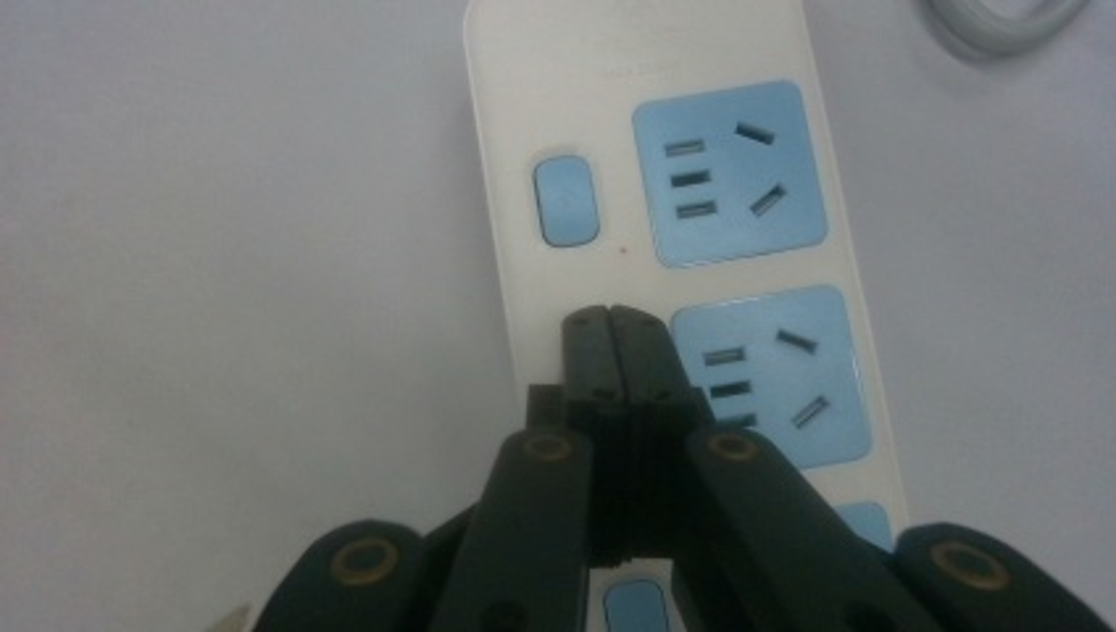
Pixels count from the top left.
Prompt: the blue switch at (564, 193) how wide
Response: 11 mm.

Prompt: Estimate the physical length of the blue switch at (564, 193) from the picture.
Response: 18 mm.

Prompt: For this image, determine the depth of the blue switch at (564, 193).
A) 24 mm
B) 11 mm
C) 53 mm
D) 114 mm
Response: D

